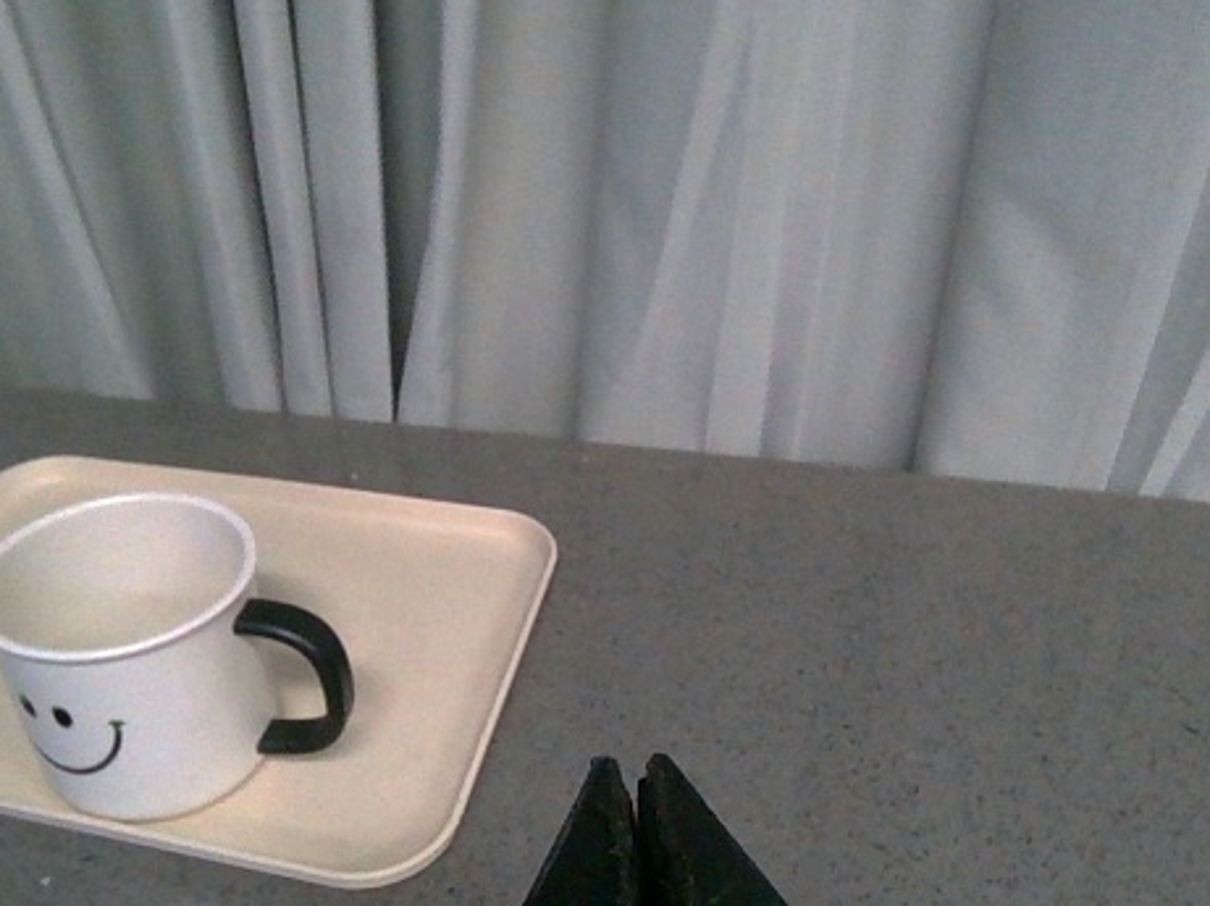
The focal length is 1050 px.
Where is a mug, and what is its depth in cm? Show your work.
Location: (119, 618)
Edge pixels: (92, 501), (233, 789)
Size in pixels = √((233 − 92)² + (789 − 501)²) = 321 px
Physical size ≈ 11.7 cm
Depth = focal length × physical size / size in pixels = 1050 × 11.7 / 321 = 38.3 cm
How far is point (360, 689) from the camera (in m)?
0.433
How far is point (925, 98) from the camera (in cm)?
47.7
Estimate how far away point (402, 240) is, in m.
0.562
